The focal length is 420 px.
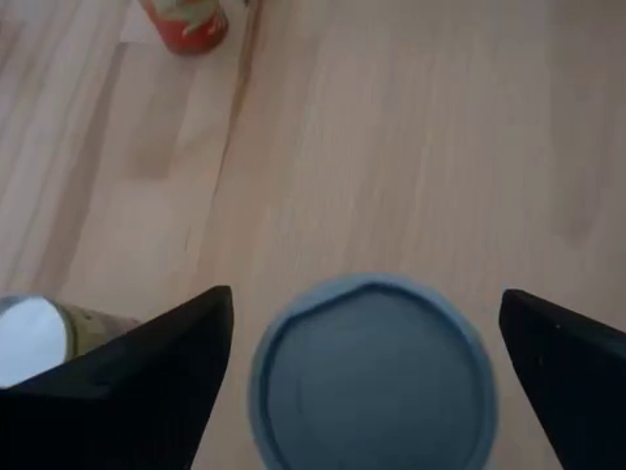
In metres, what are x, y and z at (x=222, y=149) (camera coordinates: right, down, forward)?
(-0.082, -0.078, 0.392)

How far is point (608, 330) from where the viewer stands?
0.255 ft

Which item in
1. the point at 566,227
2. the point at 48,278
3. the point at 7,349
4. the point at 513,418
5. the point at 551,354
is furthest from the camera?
the point at 48,278

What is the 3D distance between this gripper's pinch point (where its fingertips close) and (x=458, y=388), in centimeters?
3.1

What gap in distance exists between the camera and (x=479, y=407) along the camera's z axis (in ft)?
0.356

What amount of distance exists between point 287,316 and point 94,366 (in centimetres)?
6.1

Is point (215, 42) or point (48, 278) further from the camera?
point (215, 42)

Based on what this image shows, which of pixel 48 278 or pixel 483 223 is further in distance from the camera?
pixel 48 278

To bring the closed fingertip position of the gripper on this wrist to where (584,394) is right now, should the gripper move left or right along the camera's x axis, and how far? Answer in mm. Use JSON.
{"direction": "right", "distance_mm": 34}

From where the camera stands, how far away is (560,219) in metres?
0.327

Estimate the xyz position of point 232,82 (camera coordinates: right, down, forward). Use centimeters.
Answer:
(-7.7, -14.8, 41.6)

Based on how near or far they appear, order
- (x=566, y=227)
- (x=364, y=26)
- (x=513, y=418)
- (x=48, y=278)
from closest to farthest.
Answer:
(x=513, y=418)
(x=566, y=227)
(x=48, y=278)
(x=364, y=26)

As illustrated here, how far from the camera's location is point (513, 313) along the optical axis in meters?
0.102

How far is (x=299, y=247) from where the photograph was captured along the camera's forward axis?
0.349 meters

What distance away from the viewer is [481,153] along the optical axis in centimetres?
35.6

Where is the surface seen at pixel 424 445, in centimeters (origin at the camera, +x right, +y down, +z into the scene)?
(2.9, 5.6, 10.9)

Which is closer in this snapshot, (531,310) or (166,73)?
(531,310)

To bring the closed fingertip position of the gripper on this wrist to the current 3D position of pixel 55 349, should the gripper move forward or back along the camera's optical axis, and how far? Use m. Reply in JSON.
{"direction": "forward", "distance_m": 0.136}

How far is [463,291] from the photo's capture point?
0.319m

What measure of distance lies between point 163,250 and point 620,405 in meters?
0.347

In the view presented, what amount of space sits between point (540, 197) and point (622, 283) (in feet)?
0.291

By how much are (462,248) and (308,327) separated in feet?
0.788

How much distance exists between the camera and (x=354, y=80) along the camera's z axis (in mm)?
398

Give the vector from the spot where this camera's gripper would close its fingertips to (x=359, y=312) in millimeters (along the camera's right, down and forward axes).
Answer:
(-3, 2, 13)

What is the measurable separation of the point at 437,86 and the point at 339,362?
333 millimetres

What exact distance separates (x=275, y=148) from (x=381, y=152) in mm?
95

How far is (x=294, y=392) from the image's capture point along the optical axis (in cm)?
11.9
